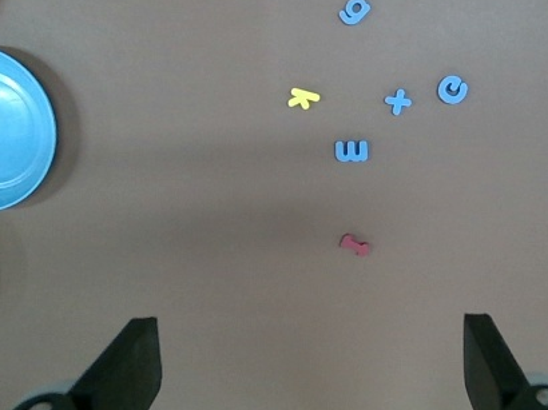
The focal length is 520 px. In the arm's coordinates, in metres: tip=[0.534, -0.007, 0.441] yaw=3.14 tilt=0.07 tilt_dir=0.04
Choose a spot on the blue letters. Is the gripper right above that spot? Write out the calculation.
Blue letters: at (353, 151)
Where the gripper would land: (358, 143)
Error right in the picture ~ -0.006 m
Error up in the picture ~ -0.010 m
Picture right, in the arm's axes = (cos(yaw), sin(yaw)) = (cos(3.14), sin(3.14)) = (-1.000, 0.002)
Picture up, in the arm's axes = (-sin(yaw), cos(yaw)) = (-0.002, -1.000)
Move = error right * picture right + error up * picture up = -0.006 * (-1.000, 0.002) + (-0.010) * (-0.002, -1.000) = (0.006, 0.010) m
New position = tip + move = (0.534, -0.007) + (0.006, 0.010) = (0.540, 0.003) m
Distance to move = sqrt(0.006**2 + 0.010**2) = 0.012 m
Lined up (within 0.02 m)? 0.012 < 0.02, so yes
